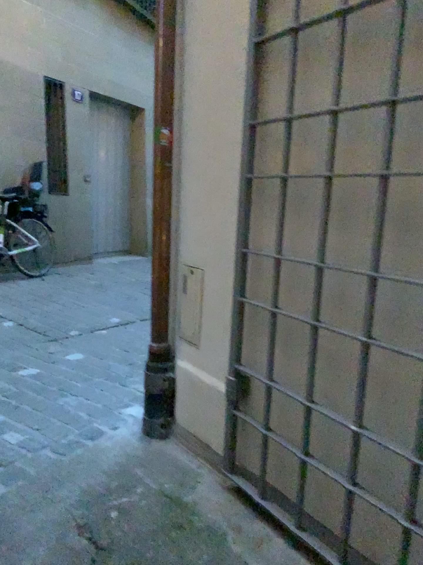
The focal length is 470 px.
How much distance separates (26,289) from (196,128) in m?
3.61

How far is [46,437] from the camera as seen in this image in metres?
1.84

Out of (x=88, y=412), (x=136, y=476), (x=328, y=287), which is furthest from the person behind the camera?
(x=88, y=412)

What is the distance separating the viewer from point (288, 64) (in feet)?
4.17

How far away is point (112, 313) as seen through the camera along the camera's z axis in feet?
13.4

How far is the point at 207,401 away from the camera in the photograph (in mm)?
1706

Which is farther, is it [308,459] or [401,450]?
[308,459]

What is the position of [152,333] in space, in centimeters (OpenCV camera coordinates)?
(-23, 22, 184)

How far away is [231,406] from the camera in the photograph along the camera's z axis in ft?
5.29

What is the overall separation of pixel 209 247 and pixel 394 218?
742 millimetres

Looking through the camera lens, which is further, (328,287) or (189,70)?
(189,70)

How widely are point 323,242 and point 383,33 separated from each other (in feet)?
1.62

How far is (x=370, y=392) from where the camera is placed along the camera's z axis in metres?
1.15

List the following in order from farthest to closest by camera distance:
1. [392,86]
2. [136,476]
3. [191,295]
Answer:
[191,295]
[136,476]
[392,86]

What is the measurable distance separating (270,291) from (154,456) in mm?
818

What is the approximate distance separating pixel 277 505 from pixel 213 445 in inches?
13.2

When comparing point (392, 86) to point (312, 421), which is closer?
point (392, 86)

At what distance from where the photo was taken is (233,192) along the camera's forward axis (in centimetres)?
154

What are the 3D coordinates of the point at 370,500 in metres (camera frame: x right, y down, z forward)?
(0.39, 0.55, 1.16)

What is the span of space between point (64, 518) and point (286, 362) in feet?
2.65

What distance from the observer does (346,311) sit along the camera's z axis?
46.5 inches

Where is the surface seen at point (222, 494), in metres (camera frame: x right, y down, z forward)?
(0.04, 0.72, 1.55)

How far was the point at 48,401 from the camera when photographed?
2.18 m
